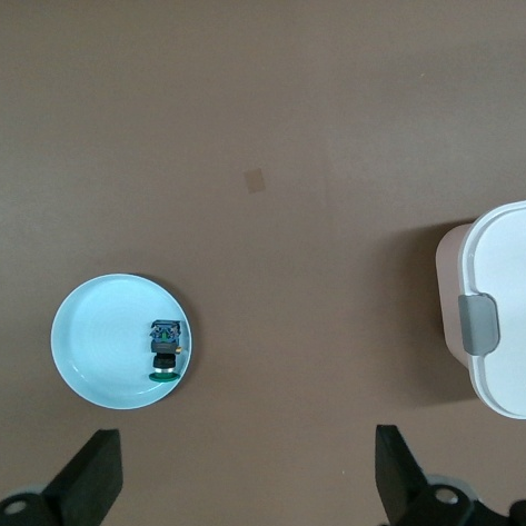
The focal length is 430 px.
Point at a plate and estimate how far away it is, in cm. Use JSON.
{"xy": [102, 356], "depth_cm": 59.1}
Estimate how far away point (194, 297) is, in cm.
59.1
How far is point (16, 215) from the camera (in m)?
0.571
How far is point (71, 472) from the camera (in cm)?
12.0
